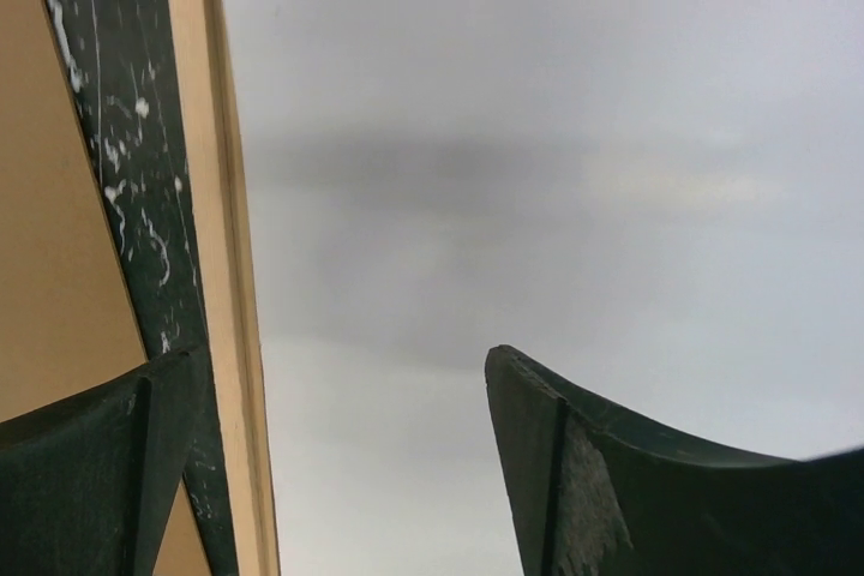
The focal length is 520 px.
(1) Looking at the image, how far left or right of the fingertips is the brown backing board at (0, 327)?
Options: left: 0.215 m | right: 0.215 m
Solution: left: 0.215 m
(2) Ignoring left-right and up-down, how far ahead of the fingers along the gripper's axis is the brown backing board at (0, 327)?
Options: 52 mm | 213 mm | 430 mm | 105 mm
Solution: 105 mm
